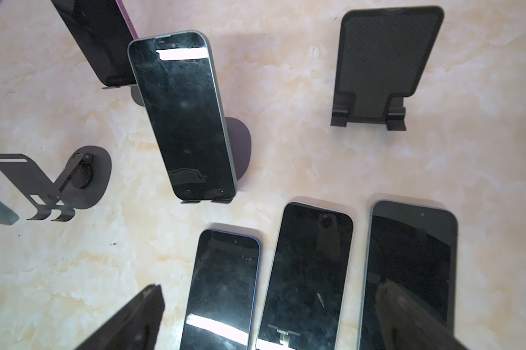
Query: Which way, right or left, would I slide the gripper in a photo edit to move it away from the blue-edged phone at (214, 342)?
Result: right
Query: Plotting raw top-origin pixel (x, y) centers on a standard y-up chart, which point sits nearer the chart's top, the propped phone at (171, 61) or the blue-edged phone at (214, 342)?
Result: the blue-edged phone
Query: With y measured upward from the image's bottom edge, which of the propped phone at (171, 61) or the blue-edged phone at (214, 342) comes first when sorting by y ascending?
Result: the blue-edged phone
